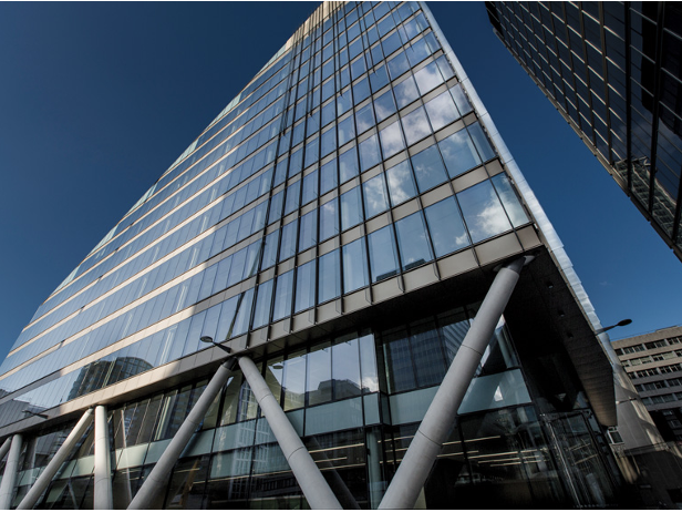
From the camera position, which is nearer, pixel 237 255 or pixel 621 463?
pixel 237 255

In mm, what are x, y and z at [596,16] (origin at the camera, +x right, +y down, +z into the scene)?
(13724, -12905, 18086)

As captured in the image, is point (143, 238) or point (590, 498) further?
point (143, 238)

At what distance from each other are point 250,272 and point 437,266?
11.4 meters

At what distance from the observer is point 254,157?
28.9m

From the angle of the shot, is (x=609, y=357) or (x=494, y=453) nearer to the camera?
(x=494, y=453)

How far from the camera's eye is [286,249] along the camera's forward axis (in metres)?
19.0

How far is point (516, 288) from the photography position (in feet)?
42.6

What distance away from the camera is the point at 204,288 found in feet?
72.3

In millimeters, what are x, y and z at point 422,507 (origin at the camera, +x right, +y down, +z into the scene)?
(2457, 7590, 10190)

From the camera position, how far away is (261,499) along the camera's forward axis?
12.9 m

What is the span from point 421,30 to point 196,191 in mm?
24415

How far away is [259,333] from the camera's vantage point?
53.7 ft

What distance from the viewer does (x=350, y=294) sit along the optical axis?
1455 cm

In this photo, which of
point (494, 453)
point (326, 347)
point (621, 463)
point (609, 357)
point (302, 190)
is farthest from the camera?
point (621, 463)

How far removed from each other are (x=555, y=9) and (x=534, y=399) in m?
26.1

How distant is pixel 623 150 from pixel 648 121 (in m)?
5.99

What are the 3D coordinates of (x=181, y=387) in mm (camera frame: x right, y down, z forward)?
(-9307, 7618, 19589)

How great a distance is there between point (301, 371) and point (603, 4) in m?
23.3

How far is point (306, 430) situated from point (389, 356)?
4.42m

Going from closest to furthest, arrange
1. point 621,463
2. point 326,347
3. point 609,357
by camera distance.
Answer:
point 326,347 < point 609,357 < point 621,463

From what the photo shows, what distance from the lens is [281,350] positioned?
16.4m

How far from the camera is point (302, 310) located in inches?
610
